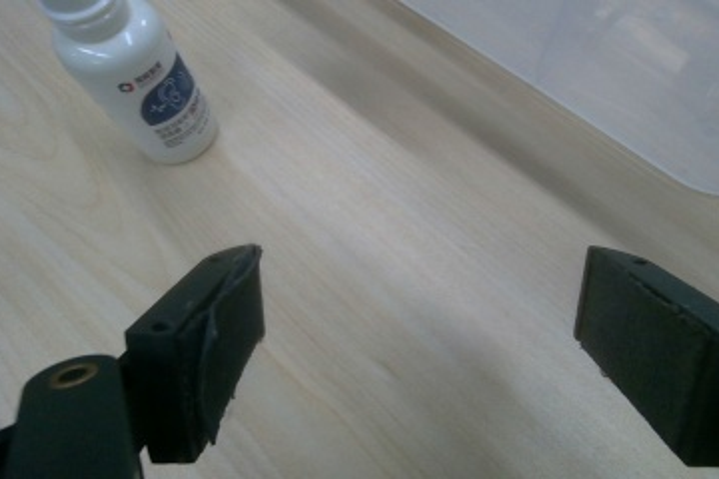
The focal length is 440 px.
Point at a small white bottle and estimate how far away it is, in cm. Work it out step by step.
Pixel: (112, 44)
Endpoints: (90, 94), (174, 48)
Span in pixels = sqrt((174 - 90)**2 + (94 - 48)**2) = 96 px
Physical span ~ 2.8 cm
Depth = focal length * physical span / span in pixels = 440 * 2.8 / 96 = 12.8 cm
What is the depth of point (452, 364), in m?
0.135
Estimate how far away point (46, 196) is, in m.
0.159
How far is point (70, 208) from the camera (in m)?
0.157
